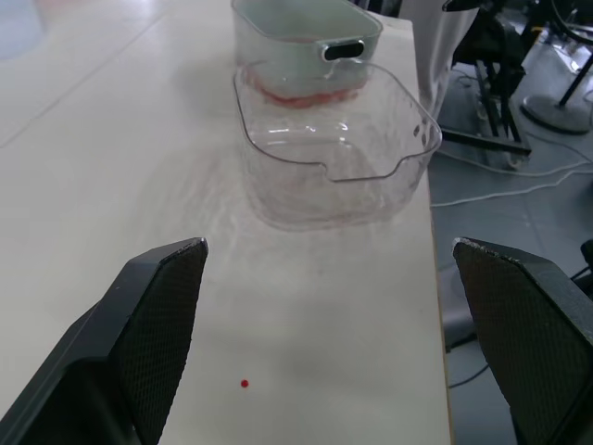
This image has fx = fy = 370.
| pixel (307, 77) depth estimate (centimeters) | 39 |
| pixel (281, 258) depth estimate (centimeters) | 27 |
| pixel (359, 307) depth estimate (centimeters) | 25 |
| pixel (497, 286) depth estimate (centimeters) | 8 |
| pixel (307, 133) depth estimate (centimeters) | 38 |
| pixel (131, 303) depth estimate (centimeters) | 6 |
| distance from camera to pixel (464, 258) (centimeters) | 10 |
